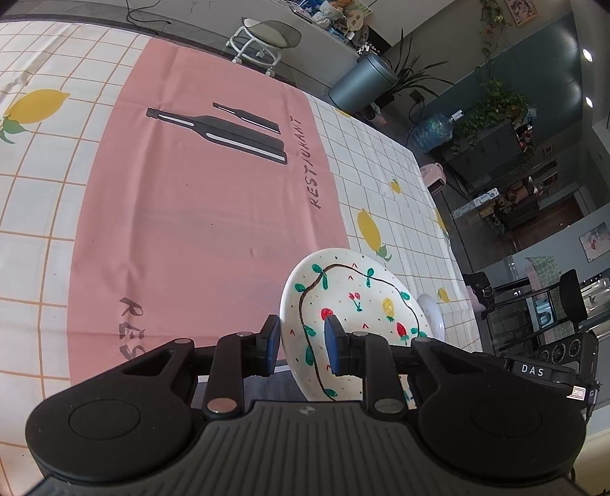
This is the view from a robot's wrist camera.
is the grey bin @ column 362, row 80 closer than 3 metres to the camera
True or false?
True.

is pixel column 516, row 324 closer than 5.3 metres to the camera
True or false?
True.

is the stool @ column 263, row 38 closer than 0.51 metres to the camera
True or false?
False.

